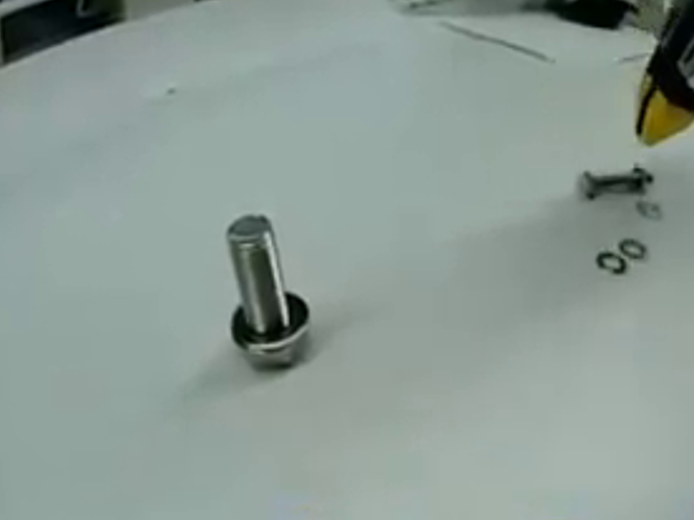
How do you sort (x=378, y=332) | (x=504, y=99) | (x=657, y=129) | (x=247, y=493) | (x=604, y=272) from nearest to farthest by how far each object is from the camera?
(x=247, y=493) → (x=378, y=332) → (x=604, y=272) → (x=657, y=129) → (x=504, y=99)

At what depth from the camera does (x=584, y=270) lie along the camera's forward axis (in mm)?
282

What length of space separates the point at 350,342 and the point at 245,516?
3.87 inches

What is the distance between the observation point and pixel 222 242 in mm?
324

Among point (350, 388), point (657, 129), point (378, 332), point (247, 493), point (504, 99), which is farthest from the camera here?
point (504, 99)

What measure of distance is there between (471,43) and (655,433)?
0.592 meters

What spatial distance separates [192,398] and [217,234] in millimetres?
126

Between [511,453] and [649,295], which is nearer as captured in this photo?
[511,453]

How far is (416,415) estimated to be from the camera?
0.709 ft

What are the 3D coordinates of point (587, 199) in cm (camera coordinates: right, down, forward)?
(16.5, -4.4, 34.1)

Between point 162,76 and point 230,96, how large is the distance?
15.2cm

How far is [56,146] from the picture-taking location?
47.7 centimetres

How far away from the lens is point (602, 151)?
399 mm

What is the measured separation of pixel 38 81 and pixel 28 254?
1.754 feet

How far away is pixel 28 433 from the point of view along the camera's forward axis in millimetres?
217

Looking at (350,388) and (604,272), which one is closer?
(350,388)

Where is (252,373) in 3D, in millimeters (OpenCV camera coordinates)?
(-44, 52, 241)

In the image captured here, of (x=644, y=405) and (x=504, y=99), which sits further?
(x=504, y=99)

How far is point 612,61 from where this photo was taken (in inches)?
24.36

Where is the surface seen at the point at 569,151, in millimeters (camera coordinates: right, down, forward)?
(177, -90, 398)

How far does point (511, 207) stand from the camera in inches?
13.20

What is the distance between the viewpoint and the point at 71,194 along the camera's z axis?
394 mm

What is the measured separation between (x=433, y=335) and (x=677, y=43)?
0.254m
